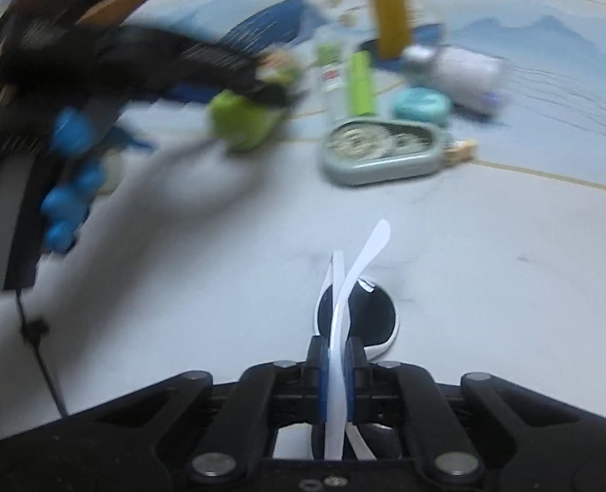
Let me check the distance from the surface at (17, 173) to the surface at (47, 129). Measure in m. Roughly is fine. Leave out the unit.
0.03
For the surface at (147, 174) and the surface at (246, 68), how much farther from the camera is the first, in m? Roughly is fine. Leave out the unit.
0.14
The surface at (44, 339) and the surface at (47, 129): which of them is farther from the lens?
surface at (44, 339)
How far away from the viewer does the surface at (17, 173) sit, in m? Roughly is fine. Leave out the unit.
0.16
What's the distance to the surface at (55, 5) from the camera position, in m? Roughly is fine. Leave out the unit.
1.81
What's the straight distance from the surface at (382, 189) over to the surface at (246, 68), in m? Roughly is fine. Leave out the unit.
0.11
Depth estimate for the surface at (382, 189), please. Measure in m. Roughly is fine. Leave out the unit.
0.25
